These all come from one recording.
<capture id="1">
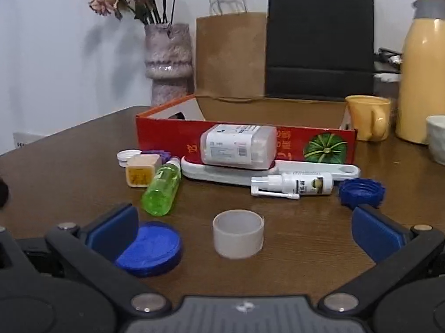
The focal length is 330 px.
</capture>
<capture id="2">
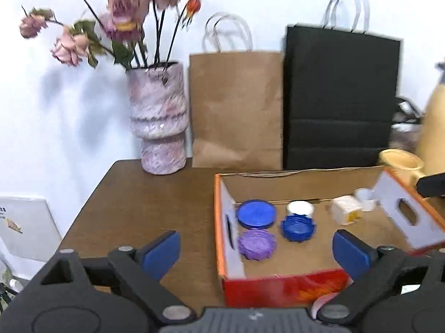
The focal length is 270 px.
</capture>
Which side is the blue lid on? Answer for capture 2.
Right.

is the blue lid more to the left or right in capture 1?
Left.

